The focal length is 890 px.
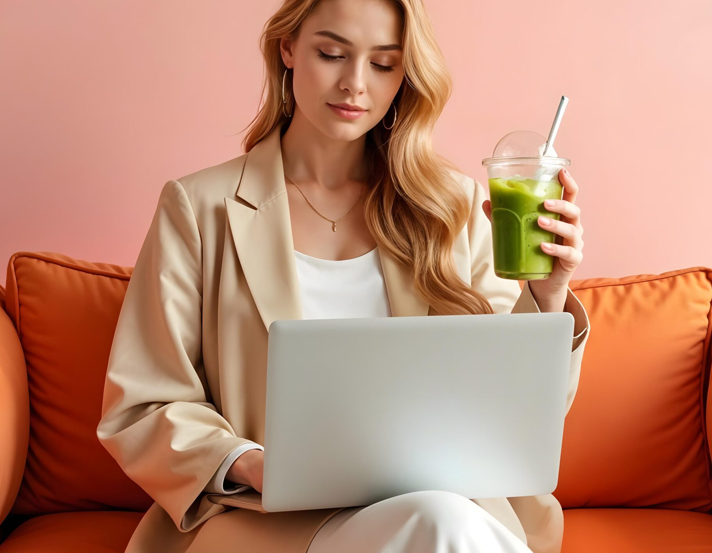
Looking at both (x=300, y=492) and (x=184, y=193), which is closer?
(x=300, y=492)

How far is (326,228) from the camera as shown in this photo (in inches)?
67.6

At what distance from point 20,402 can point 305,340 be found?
88 cm

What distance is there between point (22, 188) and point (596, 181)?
1.38 metres

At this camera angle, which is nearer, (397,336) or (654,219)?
(397,336)

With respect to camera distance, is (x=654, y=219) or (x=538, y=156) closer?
(x=538, y=156)

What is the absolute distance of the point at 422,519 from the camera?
3.60 ft

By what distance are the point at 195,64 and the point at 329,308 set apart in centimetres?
80

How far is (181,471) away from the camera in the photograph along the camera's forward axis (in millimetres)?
1385

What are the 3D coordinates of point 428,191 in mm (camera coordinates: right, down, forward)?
(142, -166, 1728)

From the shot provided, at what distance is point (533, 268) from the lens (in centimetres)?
133

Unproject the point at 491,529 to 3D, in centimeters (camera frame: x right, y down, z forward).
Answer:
(17, 32, 111)

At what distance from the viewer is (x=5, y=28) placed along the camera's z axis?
6.69 ft

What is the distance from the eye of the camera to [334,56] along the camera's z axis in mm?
1597

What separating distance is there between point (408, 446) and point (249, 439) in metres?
0.49

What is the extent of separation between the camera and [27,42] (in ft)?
6.71

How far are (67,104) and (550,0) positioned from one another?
1.17 m

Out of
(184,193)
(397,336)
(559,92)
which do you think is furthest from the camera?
(559,92)

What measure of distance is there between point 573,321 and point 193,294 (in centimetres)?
74

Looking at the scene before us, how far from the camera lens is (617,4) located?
7.08 feet

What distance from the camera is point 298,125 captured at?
5.72ft

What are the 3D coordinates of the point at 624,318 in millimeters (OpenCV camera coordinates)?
(564, 89, 1856)

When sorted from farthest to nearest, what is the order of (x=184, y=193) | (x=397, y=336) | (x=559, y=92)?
(x=559, y=92), (x=184, y=193), (x=397, y=336)
